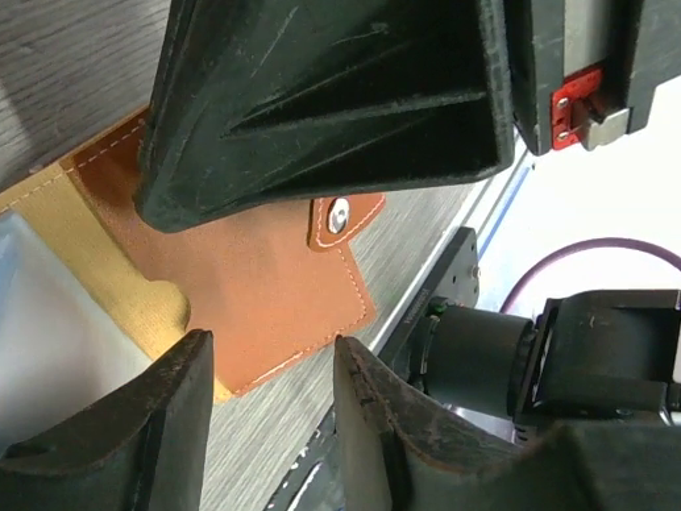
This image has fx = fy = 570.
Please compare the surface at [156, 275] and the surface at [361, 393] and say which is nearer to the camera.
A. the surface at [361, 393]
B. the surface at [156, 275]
A. the surface at [361, 393]
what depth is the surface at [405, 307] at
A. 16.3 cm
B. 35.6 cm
B. 35.6 cm
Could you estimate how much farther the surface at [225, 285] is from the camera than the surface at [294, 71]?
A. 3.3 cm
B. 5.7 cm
B. 5.7 cm
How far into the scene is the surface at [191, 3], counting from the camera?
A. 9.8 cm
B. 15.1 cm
A. 9.8 cm
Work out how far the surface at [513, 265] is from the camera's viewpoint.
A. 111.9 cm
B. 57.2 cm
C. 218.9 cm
B. 57.2 cm
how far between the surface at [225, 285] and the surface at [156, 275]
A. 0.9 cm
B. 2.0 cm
B. 2.0 cm
